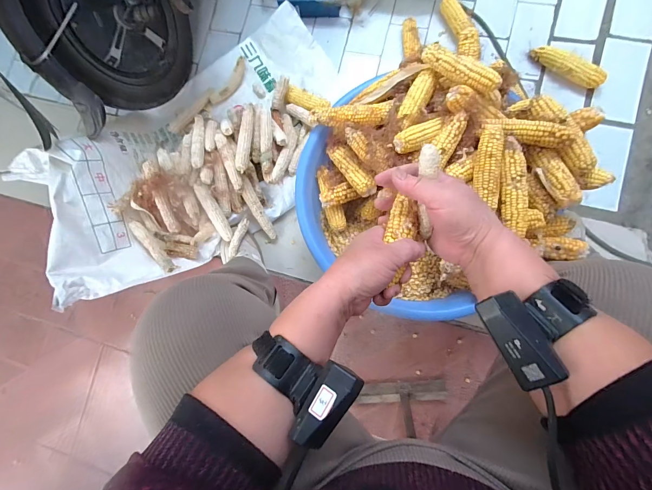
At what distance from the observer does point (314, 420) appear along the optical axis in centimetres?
25.1

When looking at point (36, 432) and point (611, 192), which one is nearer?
point (611, 192)

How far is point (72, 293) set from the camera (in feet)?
2.037

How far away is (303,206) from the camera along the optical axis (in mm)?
619

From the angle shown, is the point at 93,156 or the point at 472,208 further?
the point at 93,156

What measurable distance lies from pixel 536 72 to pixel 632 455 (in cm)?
82.7

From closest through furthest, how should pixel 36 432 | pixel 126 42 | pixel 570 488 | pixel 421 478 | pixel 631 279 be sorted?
pixel 570 488, pixel 421 478, pixel 631 279, pixel 126 42, pixel 36 432

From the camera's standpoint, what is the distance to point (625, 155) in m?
0.698

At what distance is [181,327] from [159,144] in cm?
66.5

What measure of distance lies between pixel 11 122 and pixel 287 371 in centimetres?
121.8

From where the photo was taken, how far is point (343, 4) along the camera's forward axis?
2.528ft

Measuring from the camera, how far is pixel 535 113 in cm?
50.5

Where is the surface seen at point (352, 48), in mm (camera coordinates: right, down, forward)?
(69, -516, 807)

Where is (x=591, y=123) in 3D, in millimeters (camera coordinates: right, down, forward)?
(426, -195, 493)

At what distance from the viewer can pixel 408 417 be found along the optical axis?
0.626 metres

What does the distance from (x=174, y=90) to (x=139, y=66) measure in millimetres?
105

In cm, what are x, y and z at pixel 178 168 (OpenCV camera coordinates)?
(-33.2, -17.2, 69.2)

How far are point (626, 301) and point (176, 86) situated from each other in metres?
1.013

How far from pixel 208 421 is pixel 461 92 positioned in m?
0.542

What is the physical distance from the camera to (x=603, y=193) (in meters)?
0.705

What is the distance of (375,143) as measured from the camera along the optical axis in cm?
54.3

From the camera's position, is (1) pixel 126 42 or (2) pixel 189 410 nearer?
(2) pixel 189 410

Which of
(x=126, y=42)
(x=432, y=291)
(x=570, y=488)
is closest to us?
(x=570, y=488)
